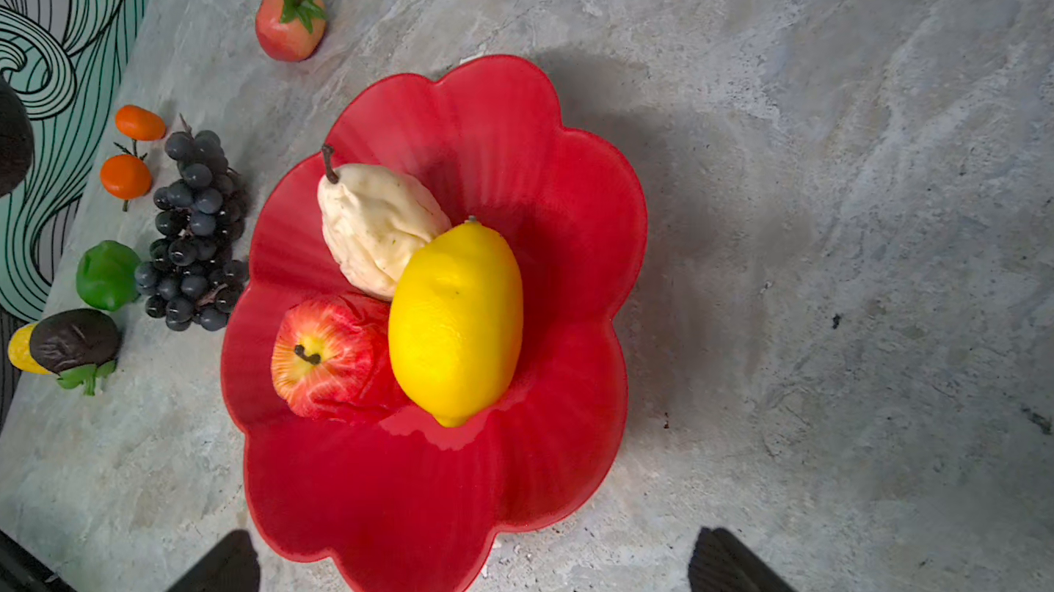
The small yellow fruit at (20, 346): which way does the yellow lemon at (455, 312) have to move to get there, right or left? left
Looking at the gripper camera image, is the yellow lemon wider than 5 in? no
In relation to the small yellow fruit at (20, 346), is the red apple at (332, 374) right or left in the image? right
